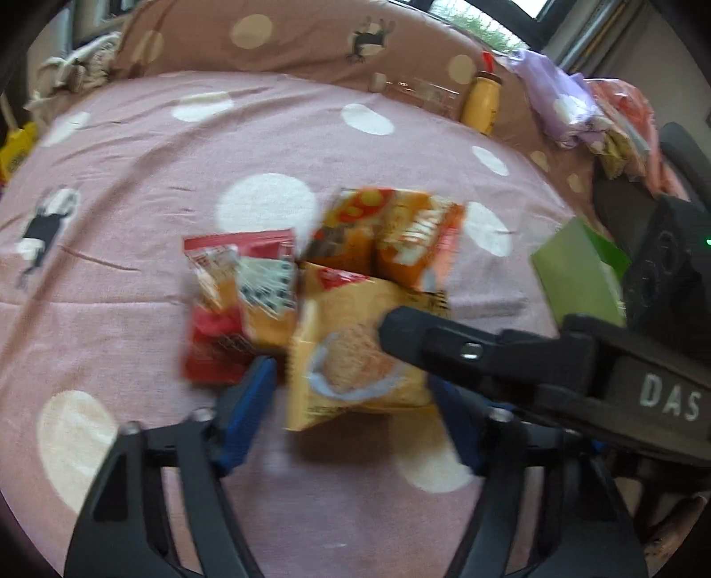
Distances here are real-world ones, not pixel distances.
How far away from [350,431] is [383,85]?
0.491 m

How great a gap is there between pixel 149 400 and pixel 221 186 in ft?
0.477

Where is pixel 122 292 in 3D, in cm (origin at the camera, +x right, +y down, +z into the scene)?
(-13.1, 0.1, 11.1)

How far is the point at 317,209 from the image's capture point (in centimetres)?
18.5

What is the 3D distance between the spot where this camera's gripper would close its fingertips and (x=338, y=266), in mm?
48

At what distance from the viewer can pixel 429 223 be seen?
0.428 feet

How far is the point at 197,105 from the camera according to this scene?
7.99 inches

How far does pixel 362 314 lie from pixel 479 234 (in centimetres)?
17.1

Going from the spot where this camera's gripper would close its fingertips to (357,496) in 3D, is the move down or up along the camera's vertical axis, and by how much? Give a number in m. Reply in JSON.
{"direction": "down", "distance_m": 0.063}

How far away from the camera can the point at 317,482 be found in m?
0.102

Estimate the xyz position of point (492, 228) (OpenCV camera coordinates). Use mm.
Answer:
(138, -63, 246)

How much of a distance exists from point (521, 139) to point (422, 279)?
61.0 cm

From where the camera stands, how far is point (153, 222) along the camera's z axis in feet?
0.448

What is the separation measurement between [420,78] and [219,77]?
0.343 metres

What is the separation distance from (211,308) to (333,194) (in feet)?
0.419

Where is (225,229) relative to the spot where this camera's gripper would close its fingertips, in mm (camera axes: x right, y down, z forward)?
(-81, -73, 23)

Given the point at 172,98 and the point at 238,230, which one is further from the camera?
the point at 172,98

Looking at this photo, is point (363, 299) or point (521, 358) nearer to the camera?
point (521, 358)

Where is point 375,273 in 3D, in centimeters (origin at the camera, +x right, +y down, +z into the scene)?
(1.0, -0.9, 13.9)

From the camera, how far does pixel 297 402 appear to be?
0.103 metres

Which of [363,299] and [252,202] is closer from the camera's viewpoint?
[363,299]

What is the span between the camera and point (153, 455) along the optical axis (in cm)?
5.4

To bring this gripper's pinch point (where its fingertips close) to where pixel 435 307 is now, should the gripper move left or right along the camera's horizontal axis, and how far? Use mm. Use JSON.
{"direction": "right", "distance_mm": 41}

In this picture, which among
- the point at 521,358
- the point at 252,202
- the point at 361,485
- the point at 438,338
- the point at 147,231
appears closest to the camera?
the point at 521,358

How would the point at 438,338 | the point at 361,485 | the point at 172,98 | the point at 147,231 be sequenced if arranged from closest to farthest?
the point at 438,338 < the point at 361,485 < the point at 147,231 < the point at 172,98

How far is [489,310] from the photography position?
0.187 m

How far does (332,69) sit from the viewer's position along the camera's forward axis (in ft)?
1.149
